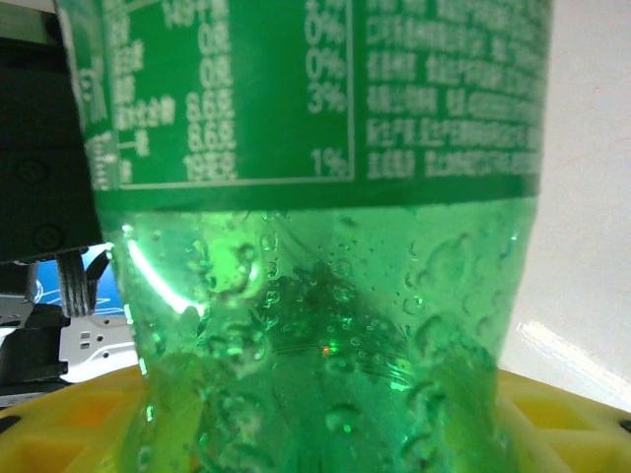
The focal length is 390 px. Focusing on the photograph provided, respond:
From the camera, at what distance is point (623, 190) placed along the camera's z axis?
0.875 ft

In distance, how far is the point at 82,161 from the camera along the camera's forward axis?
95 mm

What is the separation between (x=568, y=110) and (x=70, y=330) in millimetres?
495

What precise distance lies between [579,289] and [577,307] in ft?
0.047

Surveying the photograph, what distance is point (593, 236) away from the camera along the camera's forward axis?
282 mm

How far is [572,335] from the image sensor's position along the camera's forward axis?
0.953 ft

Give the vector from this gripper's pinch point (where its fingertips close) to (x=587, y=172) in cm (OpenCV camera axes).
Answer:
(20.3, -8.1, 19.3)

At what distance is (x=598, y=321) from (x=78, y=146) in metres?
0.330

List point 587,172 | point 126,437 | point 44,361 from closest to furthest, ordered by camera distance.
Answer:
1. point 126,437
2. point 587,172
3. point 44,361

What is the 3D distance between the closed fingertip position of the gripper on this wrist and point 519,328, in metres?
0.293

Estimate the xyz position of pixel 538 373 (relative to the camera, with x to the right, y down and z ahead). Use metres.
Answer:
(0.182, 0.111, 0.311)

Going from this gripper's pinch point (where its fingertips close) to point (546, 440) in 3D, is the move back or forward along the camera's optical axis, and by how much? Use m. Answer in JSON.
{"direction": "back", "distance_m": 0.036}

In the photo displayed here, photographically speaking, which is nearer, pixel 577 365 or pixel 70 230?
pixel 70 230

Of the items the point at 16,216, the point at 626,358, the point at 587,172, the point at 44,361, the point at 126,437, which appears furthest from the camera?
the point at 44,361

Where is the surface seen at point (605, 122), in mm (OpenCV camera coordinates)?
(211, -82, 277)

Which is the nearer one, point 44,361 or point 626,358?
point 626,358

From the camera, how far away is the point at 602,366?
0.894 ft

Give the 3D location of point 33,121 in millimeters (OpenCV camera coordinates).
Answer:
(-66, -27, 90)

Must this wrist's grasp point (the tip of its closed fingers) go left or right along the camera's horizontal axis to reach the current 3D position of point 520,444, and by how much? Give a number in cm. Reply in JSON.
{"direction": "right", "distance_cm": 3.0}

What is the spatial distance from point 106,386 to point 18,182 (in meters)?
0.050

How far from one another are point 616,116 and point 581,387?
198 mm

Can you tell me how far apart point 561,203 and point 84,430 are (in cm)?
33.8

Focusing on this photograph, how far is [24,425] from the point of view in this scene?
0.201 feet

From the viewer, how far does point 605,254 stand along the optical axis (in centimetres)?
27.4

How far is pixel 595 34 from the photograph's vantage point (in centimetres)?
28.6

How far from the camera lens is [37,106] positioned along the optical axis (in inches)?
3.61

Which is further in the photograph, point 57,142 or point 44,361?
point 44,361
